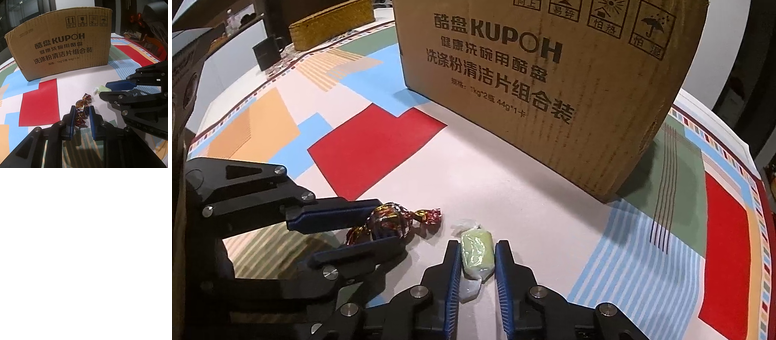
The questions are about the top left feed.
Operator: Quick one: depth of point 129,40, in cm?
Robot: 40.9 cm
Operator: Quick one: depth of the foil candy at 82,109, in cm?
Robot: 10.9 cm
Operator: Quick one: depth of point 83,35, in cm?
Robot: 13.5 cm
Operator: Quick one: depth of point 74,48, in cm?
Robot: 15.3 cm
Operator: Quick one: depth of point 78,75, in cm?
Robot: 18.2 cm
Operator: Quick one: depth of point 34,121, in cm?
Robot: 11.0 cm
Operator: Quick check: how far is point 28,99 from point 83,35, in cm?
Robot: 17.8 cm
